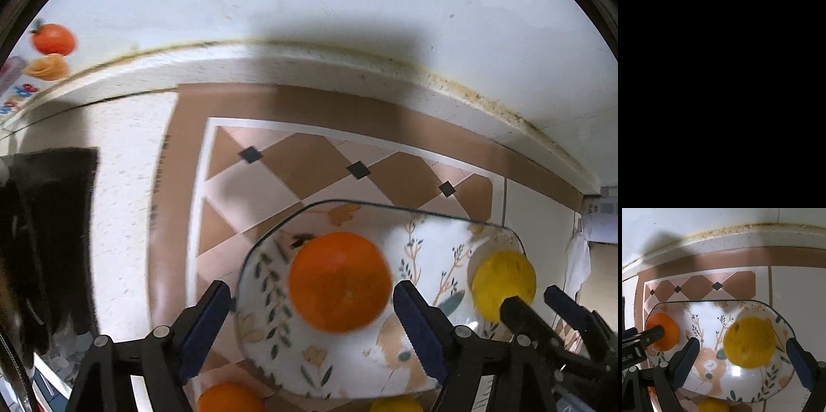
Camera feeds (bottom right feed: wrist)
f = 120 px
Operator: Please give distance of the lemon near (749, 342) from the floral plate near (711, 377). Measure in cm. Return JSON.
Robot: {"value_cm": 12.2}
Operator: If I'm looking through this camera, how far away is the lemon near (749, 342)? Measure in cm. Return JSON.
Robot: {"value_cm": 11.6}
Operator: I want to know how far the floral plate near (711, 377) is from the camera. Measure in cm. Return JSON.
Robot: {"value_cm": 19.0}
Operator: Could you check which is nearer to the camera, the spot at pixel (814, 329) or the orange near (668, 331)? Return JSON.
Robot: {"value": "spot at pixel (814, 329)"}
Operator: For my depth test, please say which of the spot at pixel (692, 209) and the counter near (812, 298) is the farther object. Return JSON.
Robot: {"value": "counter near (812, 298)"}
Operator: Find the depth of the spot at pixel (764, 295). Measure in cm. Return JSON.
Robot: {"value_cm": 17.3}
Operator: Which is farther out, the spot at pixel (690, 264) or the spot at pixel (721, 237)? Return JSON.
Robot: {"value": "spot at pixel (690, 264)"}
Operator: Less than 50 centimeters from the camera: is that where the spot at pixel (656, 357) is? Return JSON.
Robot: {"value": true}
